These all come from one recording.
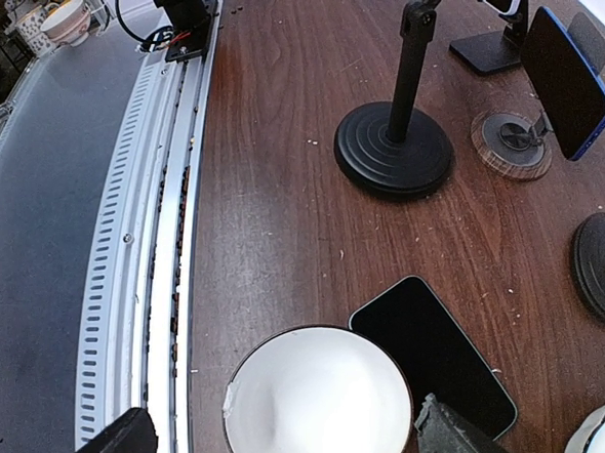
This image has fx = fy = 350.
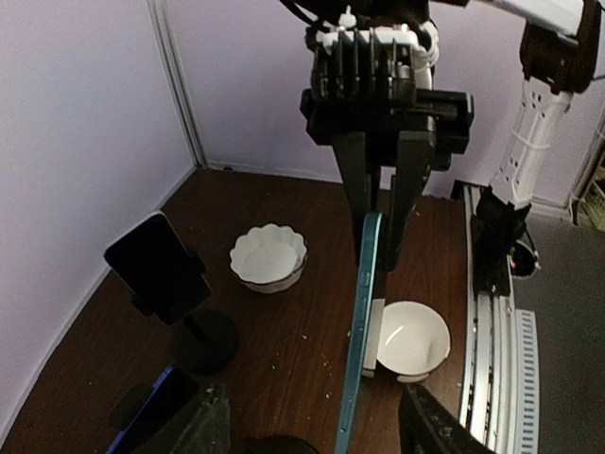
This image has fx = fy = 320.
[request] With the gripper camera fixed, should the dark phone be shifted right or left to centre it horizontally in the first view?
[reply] left
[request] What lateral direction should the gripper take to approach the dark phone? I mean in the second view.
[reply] left
